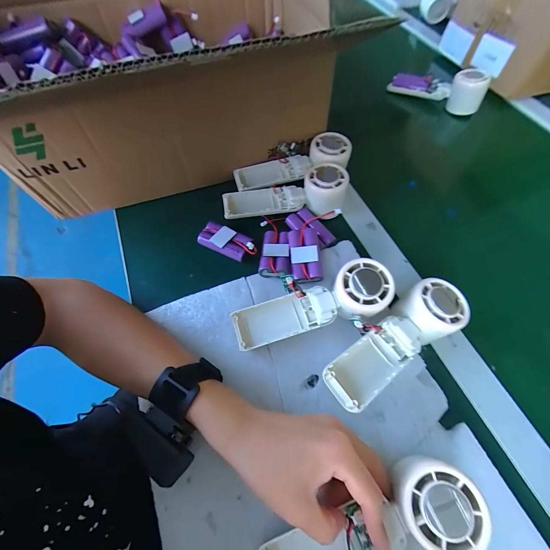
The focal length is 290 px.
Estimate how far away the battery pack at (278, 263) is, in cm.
35.8
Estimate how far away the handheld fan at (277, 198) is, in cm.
38.6
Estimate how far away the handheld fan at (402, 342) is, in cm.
28.8
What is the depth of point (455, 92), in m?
0.519
